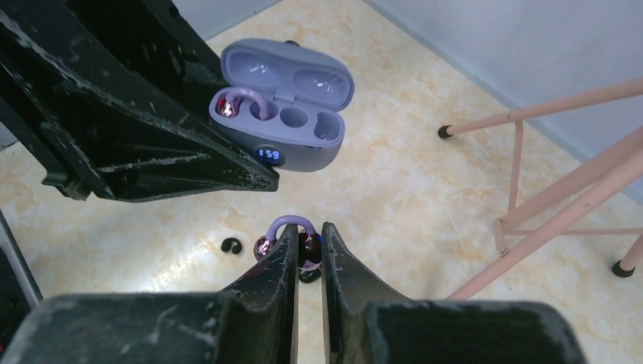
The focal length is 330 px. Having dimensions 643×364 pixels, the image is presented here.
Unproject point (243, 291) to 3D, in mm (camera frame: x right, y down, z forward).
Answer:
(-18, 24, 74)

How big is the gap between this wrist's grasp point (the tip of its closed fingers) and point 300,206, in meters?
0.318

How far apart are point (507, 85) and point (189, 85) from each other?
57.4 centimetres

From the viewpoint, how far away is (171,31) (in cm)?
14.5

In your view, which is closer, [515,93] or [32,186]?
[32,186]

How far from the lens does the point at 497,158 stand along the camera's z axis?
506 millimetres

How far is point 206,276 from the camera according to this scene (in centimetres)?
42.2

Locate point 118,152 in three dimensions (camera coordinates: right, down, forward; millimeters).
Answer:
(-90, -14, 144)

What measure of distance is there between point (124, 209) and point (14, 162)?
0.654 ft

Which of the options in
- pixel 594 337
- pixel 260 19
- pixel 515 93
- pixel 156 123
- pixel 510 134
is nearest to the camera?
pixel 156 123

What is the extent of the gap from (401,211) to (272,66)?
35.7 cm

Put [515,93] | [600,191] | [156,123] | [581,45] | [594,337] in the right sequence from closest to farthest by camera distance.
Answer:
1. [156,123]
2. [600,191]
3. [594,337]
4. [581,45]
5. [515,93]

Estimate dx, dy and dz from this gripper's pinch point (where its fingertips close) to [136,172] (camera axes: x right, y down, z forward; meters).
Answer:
(-0.082, -0.026, 0.003)

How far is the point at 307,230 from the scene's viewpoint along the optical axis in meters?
0.132

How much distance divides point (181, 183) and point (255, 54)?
7.0 cm

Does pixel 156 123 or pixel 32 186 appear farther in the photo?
pixel 32 186

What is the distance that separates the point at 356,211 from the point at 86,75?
0.386 meters

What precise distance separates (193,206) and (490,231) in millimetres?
417

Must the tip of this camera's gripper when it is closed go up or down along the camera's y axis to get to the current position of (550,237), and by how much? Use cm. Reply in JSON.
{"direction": "down", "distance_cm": 2.3}

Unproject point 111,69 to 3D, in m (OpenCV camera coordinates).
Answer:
(-0.075, -0.041, 0.116)

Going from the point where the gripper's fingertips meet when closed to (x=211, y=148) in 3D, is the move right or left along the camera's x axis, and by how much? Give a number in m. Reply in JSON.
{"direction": "left", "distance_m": 0.044}

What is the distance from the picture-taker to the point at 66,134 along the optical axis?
12.3 centimetres

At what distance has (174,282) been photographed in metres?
0.418

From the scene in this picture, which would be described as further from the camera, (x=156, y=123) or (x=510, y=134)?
(x=510, y=134)

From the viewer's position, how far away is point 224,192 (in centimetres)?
47.4

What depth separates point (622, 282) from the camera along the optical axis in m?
0.428

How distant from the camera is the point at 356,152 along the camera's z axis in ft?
1.660
